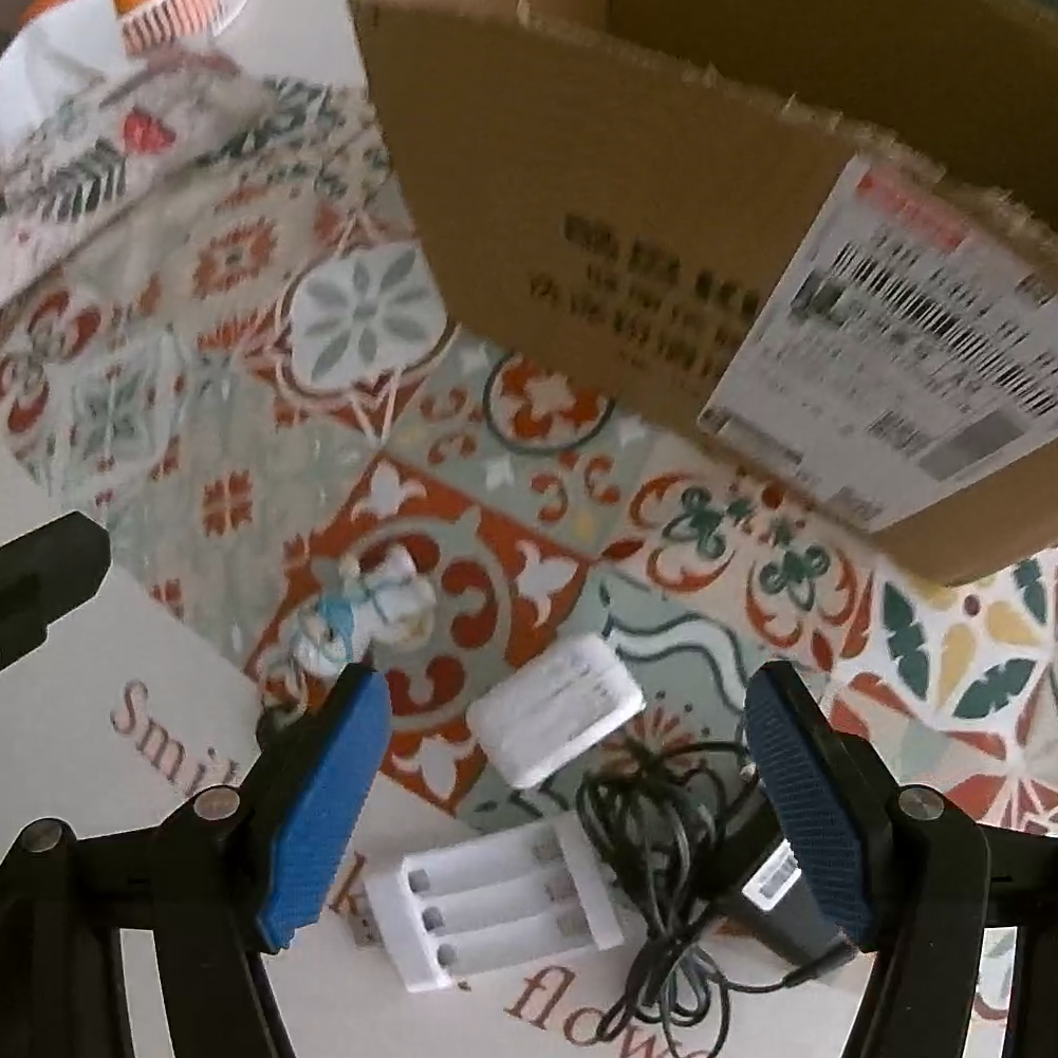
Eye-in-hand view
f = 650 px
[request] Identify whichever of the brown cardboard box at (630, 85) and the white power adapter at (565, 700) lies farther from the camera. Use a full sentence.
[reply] Depth comparison of the brown cardboard box at (630, 85) and the white power adapter at (565, 700): the farther is the white power adapter.
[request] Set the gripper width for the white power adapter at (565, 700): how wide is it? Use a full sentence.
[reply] The physical width of the white power adapter at (565, 700) comes out to 2.8 cm.
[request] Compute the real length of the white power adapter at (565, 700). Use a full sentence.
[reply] The actual length of the white power adapter at (565, 700) is close to 4.4 cm.
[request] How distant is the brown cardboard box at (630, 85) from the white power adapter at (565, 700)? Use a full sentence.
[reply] Measured point to point, the white power adapter at (565, 700) and the brown cardboard box at (630, 85) are 14.6 cm apart.
